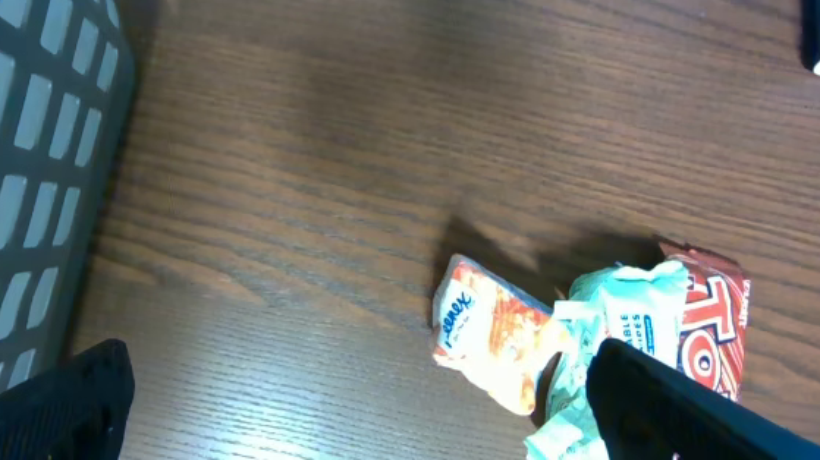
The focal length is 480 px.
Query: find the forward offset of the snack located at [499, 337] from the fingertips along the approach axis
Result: approximately 0.095 m
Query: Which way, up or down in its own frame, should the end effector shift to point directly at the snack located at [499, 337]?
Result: down
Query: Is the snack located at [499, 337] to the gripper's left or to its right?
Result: right
